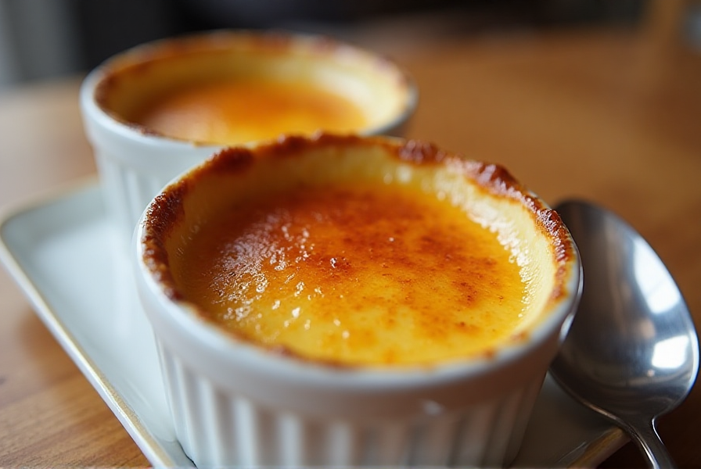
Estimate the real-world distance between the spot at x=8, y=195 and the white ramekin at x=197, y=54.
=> I get 2.6in.
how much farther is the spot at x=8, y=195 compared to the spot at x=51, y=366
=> Approximately 2.4in.
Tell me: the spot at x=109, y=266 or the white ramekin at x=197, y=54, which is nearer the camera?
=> The spot at x=109, y=266 is nearer the lens.
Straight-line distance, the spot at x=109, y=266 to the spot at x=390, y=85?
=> It comes to 3.6in.
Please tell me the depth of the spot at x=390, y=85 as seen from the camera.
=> 11.1in, roughly.
